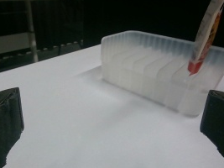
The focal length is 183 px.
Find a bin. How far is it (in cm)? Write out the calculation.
Location: (151, 72)
Endpoints: (101, 61), (218, 84)
Size in the image = sqrt((218 - 101)**2 + (84 - 61)**2) = 119 px
Real size ~ 21.5 cm
Distance from the camera = focal length * real size / size in the image = 183 * 21.5 / 119 = 33.1 cm
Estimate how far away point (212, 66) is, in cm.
36.4
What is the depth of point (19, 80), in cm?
40.3
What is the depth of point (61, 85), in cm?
39.5
